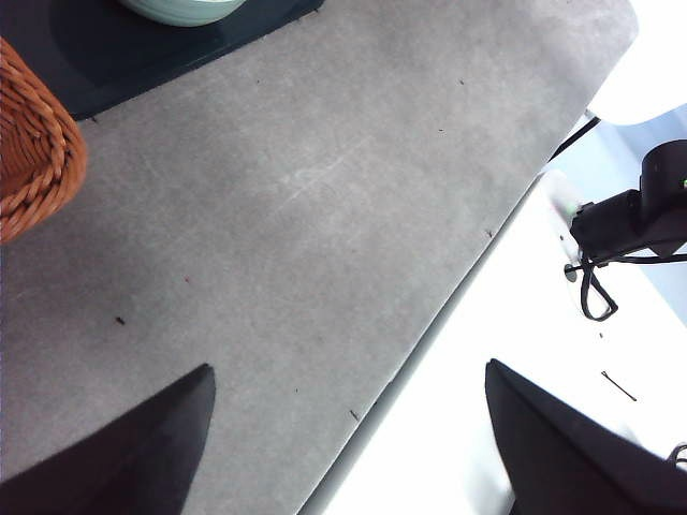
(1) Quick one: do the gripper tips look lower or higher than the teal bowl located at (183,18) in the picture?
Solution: Lower
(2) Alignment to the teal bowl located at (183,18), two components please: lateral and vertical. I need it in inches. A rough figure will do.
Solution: Left 4 inches, up 4 inches
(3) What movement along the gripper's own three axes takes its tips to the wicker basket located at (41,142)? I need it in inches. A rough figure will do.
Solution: Left 6 inches, up 2 inches, forward 5 inches
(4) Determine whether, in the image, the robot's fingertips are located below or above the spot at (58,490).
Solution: Above
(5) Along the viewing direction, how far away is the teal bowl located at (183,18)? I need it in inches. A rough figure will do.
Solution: 12 inches
